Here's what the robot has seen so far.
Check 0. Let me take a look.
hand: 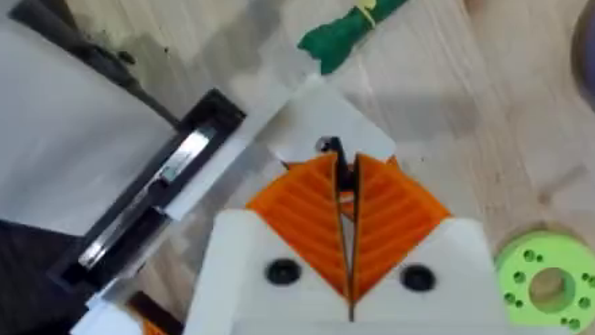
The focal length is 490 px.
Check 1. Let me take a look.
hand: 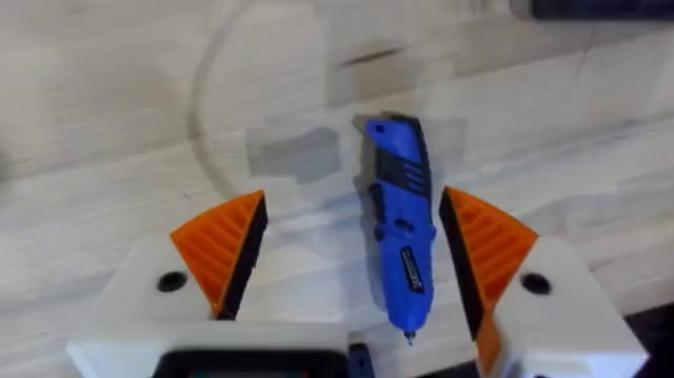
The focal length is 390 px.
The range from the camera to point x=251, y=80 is 30.7 cm.
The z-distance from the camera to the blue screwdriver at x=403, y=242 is 32.5 cm.
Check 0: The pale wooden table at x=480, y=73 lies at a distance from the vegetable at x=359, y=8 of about 11.0 cm.
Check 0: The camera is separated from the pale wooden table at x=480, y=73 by 38.0 cm.
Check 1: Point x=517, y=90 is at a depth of 34.6 cm.
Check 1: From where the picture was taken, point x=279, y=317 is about 37.2 cm away.
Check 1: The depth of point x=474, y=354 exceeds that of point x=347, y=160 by 8.7 cm.
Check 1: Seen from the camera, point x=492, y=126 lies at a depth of 35.2 cm.
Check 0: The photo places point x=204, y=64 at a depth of 39.2 cm.
